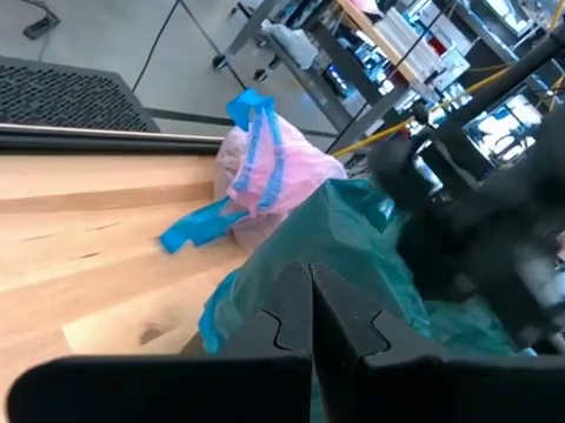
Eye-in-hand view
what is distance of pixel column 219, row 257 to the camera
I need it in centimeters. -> 50
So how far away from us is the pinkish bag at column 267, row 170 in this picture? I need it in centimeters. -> 46
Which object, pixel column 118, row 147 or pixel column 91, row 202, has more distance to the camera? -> pixel column 118, row 147
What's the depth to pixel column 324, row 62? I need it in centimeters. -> 324
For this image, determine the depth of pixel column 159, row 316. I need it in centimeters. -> 38
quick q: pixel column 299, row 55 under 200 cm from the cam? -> No.
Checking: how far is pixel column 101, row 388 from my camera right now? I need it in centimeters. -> 3
